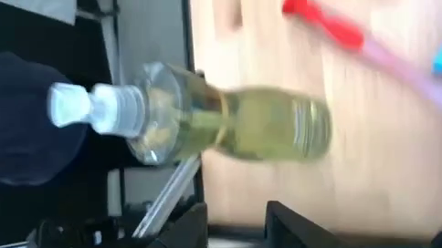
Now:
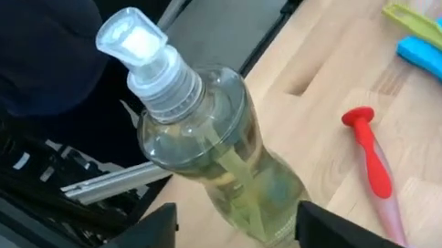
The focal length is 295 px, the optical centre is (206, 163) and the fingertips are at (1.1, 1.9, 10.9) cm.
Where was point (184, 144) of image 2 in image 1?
[164, 135]
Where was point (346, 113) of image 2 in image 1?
[282, 6]
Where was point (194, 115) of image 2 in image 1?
[152, 113]
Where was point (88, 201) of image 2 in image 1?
[157, 229]
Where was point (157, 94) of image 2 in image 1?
[116, 122]
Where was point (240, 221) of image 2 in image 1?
[269, 154]
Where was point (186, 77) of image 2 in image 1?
[126, 97]
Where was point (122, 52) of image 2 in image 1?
[71, 117]
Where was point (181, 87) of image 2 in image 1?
[127, 106]
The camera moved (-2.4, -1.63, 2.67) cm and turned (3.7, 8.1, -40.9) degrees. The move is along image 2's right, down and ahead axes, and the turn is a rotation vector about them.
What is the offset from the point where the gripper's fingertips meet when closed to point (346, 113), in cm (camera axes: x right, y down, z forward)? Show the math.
Match in image 1: (282, 6)
Lens distortion: small
Corrected for the turn = (282, 6) rotated by (-3.7, -8.1, 40.9) degrees = (312, 102)
Shift in x = 312 - 346 = -34 px
Pixels from centre = 312 - 206 = 106 px
Depth = (focal length * move right - pixels from centre * move ahead) / shift = (295 * (-2.4) - 106 * 2.67) / (-34) = (-708 - 283.02) / (-34) = -991.02 / (-34) = 29.1 cm
Right of the camera: about 14.0 cm
Down from the camera: about -5.0 cm
Offset = (right, down, depth) - fingertips = (14.0, -5.0, 29.1) - (1.1, 1.9, 10.9) = (12.9, -6.9, 18.2) cm
Is that point where the fingertips would close? no
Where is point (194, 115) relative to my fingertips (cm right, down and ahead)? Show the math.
Match in image 1: (152, 113)
Lens distortion: small
Corrected for the turn = (152, 113) rotated by (-3.7, -8.1, 40.9) degrees = (153, 92)
Shift in x = 153 - 194 = -41 px
Pixels from centre = 153 - 206 = -53 px
Depth = (focal length * move right - pixels from centre * move ahead) / shift = (295 * (-2.4) - (-53) * 2.67) / (-41) = (-708 - (-141.51)) / (-41) = -566.49 / (-41) = 13.8 cm
Right of the camera = (x - centre x) * depth / focal length = (194 - 206) * 13.8 / 295 = -0.6 cm
Down from the camera = (y - centre y) * depth / focal length = (115 - 163) * 13.8 / 295 = -2.2 cm
Offset = (right, down, depth) - fingertips = (-0.6, -2.2, 13.8) - (1.1, 1.9, 10.9) = (-1.7, -4.1, 2.9) cm
Is that point where the fingertips would close? no
